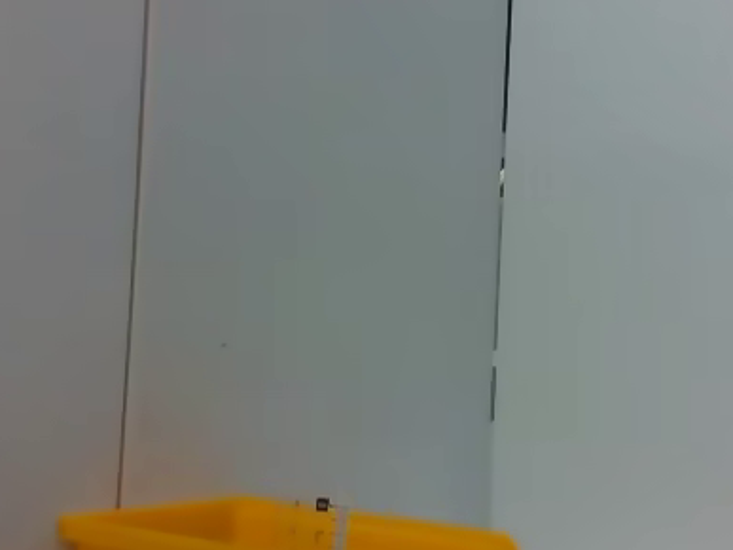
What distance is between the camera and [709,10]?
2.891 ft

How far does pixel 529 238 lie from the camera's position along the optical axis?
0.94 m

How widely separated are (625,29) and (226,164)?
391mm

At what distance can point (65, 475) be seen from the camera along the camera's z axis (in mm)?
575

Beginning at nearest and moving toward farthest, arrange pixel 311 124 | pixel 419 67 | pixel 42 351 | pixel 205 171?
pixel 42 351, pixel 205 171, pixel 311 124, pixel 419 67

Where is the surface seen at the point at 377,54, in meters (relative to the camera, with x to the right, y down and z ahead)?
(0.008, -0.154, 0.806)

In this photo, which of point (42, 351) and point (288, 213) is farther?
point (288, 213)

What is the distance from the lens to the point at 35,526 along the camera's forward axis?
0.56 m

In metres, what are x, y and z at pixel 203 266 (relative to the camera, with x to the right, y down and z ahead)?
(-0.094, -0.005, 0.660)

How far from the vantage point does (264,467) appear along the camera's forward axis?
706 millimetres

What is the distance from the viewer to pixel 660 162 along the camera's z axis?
89.2 centimetres

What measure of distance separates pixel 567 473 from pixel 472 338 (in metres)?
0.13

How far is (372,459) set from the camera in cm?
80.6

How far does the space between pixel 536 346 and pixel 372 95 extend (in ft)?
0.85

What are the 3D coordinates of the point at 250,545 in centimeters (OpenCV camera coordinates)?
(-6.7, 15.7, 66.4)

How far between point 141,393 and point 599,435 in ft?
1.36

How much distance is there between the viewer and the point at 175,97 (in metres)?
0.64

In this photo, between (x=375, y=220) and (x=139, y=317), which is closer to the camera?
(x=139, y=317)

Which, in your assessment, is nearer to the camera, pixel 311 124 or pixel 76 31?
pixel 76 31

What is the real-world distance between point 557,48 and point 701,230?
0.625ft

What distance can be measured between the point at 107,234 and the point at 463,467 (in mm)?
416

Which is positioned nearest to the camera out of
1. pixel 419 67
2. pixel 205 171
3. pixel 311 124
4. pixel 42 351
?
pixel 42 351

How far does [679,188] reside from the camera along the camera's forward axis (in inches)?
34.72
